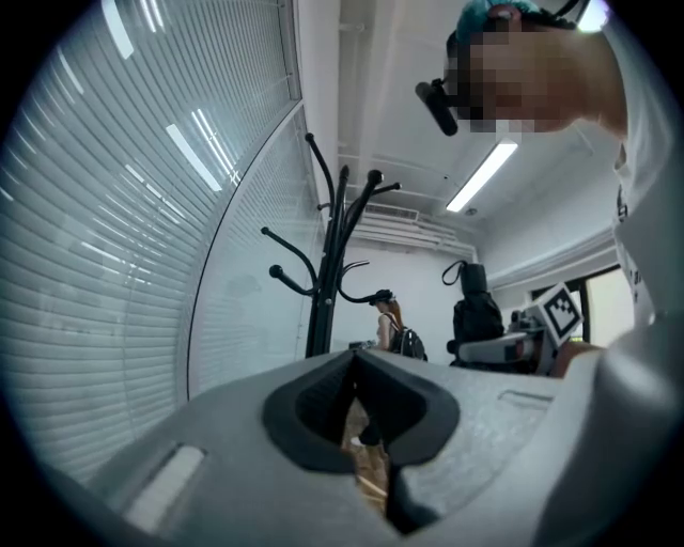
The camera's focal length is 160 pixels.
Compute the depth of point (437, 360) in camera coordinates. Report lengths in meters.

2.64 meters

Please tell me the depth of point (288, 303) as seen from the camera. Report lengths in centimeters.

107 centimeters

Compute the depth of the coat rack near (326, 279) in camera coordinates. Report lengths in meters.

0.35 meters

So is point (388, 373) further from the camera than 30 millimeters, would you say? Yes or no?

yes

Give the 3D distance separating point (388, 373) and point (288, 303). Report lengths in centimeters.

109 centimeters

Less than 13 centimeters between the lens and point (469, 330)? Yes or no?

no

